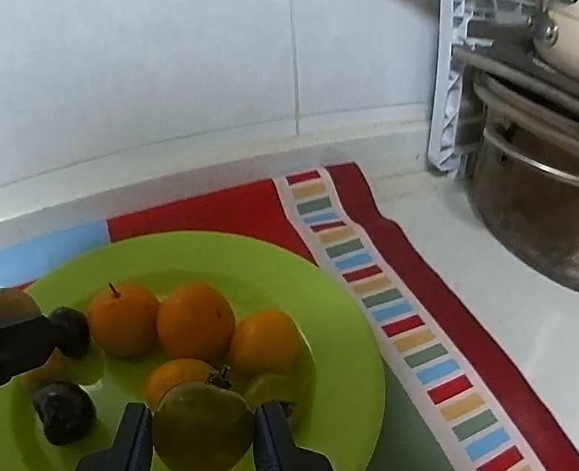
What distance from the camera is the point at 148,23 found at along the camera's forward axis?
270 millimetres

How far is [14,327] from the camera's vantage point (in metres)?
0.12

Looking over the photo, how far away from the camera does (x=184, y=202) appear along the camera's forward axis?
329mm

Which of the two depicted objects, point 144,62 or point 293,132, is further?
point 293,132

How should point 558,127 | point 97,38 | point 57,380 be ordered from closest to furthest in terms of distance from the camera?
point 57,380 → point 558,127 → point 97,38

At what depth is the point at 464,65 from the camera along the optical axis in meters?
0.33

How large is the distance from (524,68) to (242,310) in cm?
25.1

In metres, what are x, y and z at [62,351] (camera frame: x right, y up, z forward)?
(-0.119, -0.060, 0.212)

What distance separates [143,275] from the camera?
0.888ft

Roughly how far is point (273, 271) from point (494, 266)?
163 millimetres

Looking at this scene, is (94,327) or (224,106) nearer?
(94,327)

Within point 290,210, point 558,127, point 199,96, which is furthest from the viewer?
point 290,210

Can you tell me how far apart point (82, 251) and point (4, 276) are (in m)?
0.06

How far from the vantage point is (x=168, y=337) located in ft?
0.68

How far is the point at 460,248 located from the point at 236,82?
201mm

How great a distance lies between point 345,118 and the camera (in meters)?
0.37

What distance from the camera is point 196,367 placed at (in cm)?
19.3

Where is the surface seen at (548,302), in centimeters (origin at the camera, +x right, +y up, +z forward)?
(18.2, -3.9, 27.6)

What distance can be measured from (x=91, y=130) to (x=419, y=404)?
0.890 ft

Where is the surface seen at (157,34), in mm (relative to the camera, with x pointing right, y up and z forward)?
(-82, 138, 277)

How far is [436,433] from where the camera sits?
0.651 ft

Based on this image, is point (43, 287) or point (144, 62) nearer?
point (43, 287)

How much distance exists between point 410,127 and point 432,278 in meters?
0.16
